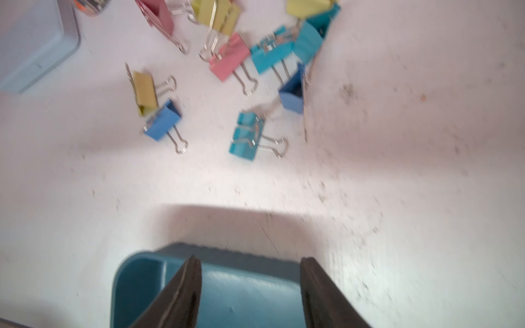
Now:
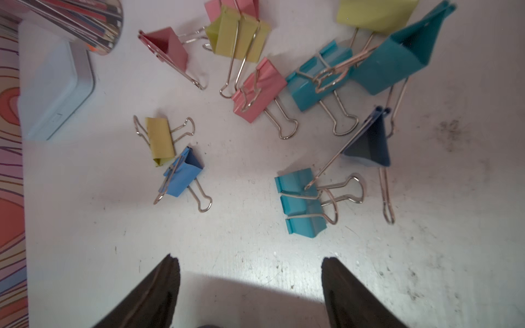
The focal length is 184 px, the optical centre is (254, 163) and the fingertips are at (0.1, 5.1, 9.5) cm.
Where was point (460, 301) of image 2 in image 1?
[347, 198]
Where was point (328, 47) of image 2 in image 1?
[280, 29]
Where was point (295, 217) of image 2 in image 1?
[244, 143]
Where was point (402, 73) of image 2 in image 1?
[316, 47]
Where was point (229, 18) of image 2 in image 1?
out of view
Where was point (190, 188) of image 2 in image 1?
[169, 134]
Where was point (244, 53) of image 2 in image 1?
[220, 26]
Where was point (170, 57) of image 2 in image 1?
[160, 21]
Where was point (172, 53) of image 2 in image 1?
[162, 18]
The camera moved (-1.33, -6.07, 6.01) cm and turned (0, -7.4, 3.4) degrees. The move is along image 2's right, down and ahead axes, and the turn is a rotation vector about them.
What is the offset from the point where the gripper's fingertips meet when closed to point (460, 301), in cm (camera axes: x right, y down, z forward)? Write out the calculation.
Match in image 1: (347, 198)
Lens distortion: small
Without the rotation = (347, 198) rotated by (0, 7.4, -3.4) degrees = (381, 194)
Shift in y = 194 - 301 = -107 px
Pixels from centre = 194 - 163 = 31 px
Depth = (focal length × move down - pixels from centre × move ahead) / shift = (184 × (-6.07) - 31 × 6.01) / (-107) = (-1116.88 - 186.31) / (-107) = -1303.19 / (-107) = 12.2 cm
Right of the camera ≈ 13.8 cm
Down from the camera ≈ 8.5 cm
Offset = (right, down, depth) - fingertips = (13.8, 8.5, 12.2) - (0.1, 5.1, 9.5) = (13.7, 3.4, 2.7) cm
If I closed now, would that point be between the fingertips? no
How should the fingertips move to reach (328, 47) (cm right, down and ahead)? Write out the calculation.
Match in image 1: (280, 29)
Lens distortion: small
Without the rotation = (280, 29) rotated by (0, 7.4, -3.4) degrees = (297, 24)
Shift in x = 297 - 328 = -31 px
Pixels from centre = 297 - 254 = 43 px
Depth = (focal length × move right - pixels from centre × move ahead) / shift = (184 × (-1.33) - 43 × 6.01) / (-31) = (-244.72 - 258.43) / (-31) = -503.15 / (-31) = 16.2 cm
Right of the camera ≈ 6.6 cm
Down from the camera ≈ -9.6 cm
Offset = (right, down, depth) - fingertips = (6.6, -9.6, 16.2) - (0.1, 5.1, 9.5) = (6.5, -14.7, 6.7) cm
If I closed now, would that point be between the fingertips? no
